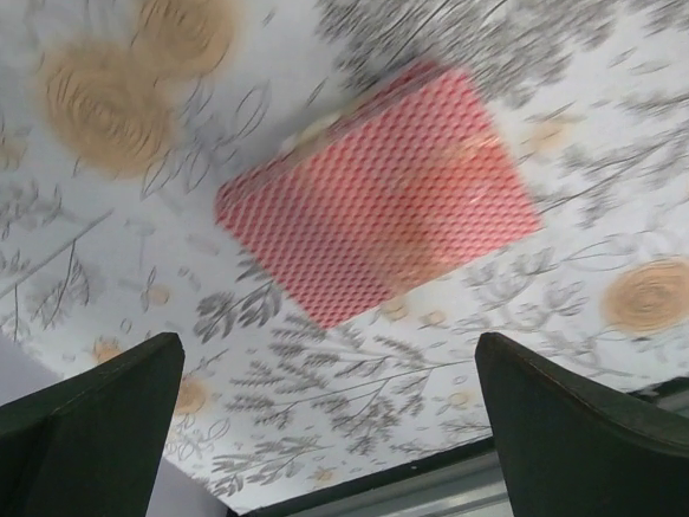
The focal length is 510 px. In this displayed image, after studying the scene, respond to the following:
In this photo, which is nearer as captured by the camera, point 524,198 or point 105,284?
point 524,198

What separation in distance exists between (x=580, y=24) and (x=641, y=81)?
0.092 feet

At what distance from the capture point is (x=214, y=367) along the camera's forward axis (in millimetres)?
240

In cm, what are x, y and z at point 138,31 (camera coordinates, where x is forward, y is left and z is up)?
(15.6, 6.3, 6.9)

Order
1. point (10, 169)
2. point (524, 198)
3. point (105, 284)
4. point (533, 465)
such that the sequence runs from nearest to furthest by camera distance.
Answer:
1. point (533, 465)
2. point (524, 198)
3. point (10, 169)
4. point (105, 284)

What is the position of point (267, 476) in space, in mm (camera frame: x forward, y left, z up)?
(290, 45, -126)

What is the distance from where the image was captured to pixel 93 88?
166 mm

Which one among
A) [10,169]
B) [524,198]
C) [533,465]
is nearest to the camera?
[533,465]

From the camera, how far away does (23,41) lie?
0.519ft

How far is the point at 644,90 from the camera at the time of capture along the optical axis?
16.2 cm

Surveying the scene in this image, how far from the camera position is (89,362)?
24.0cm

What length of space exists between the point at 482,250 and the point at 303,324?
87 mm

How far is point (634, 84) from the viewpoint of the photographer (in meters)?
0.16

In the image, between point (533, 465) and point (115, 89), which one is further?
point (115, 89)

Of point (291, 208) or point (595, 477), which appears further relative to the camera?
point (291, 208)

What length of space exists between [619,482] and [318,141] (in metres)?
0.12

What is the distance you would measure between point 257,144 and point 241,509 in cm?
24.1

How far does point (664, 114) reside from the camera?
0.17 meters

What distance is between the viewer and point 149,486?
0.391 feet

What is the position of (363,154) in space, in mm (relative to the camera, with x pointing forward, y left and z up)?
(154, -6, 31)

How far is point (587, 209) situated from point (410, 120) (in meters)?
0.08

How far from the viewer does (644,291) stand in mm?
208

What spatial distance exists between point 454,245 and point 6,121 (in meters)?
0.16
